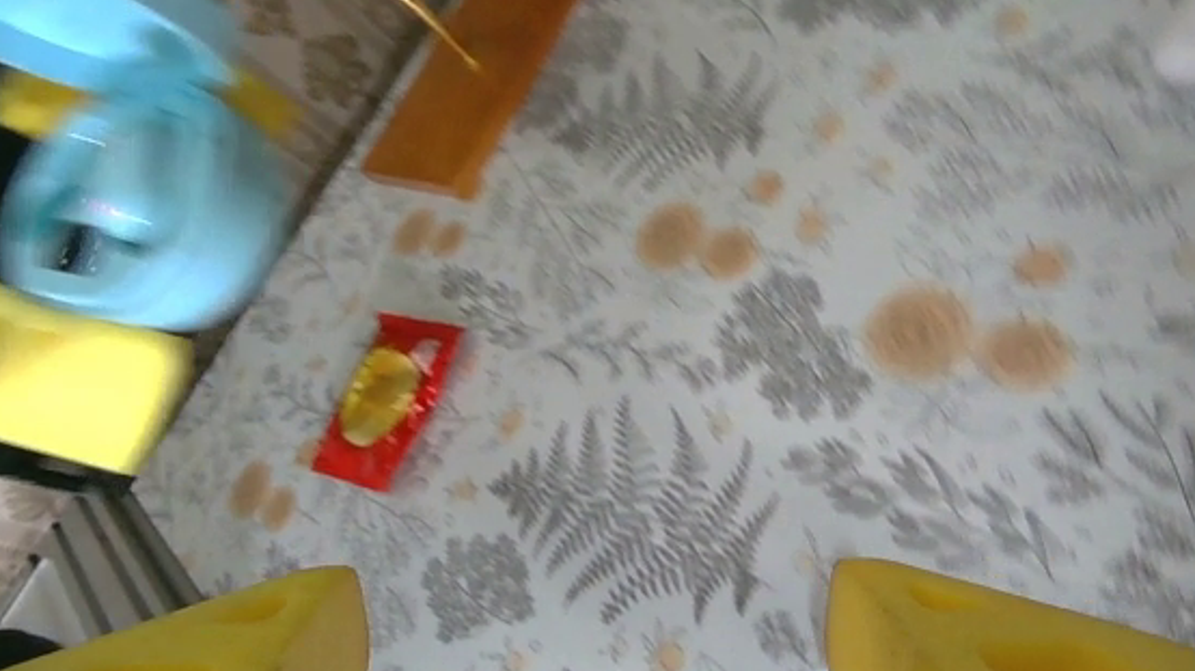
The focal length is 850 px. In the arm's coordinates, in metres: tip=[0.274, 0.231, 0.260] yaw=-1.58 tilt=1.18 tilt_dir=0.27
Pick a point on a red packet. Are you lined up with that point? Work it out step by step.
Red packet: pixel (387, 404)
Going straight down, the gripper lands: below the image
Offset right in the image ≈ -0.281 m
Offset up in the image ≈ 0.217 m
Image right, in the arm's axes = (cos(yaw), sin(yaw)) = (cos(-1.58), sin(-1.58)) = (-0.009, -1.000)
Image up, in the arm's axes = (-sin(yaw), cos(yaw)) = (1.000, -0.009)
Move = offset right × image right + offset up × image up = -0.281 × (-0.009, -1.000) + 0.217 × (1.000, -0.009) = (0.220, 0.279) m
Target = tip + move = (0.274, 0.231) + (0.220, 0.279) = (0.494, 0.510) m
Distance to move = √(0.220² + 0.279²) = 0.355 m
Lined up (within 0.02 m)? 0.355 ≥ 0.02, so no
